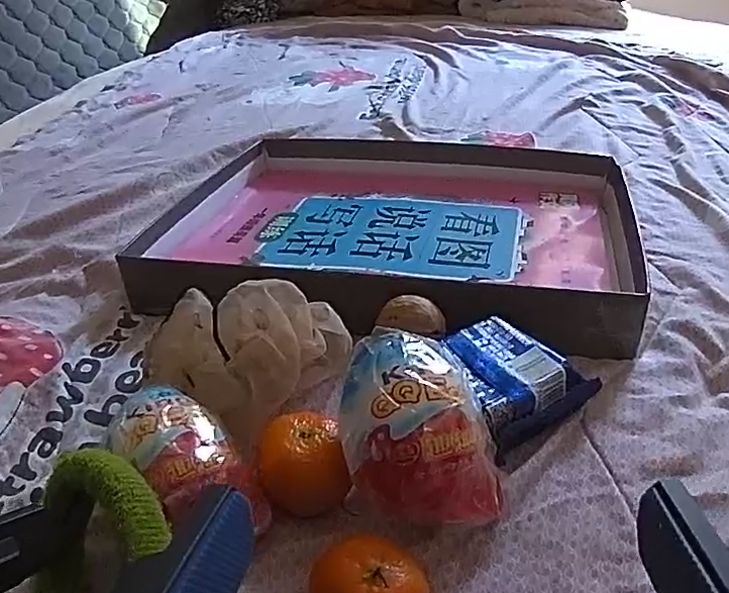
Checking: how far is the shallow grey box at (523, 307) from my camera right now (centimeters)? 29.4 centimetres
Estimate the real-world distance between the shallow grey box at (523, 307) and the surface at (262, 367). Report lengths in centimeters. 12.9 centimetres
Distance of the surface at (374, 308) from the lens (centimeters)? 31.4 centimetres
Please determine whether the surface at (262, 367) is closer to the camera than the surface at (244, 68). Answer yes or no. yes
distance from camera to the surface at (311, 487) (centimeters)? 22.0 centimetres
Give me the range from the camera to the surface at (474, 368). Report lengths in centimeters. 25.3 centimetres
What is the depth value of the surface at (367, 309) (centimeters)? 31.6 centimetres
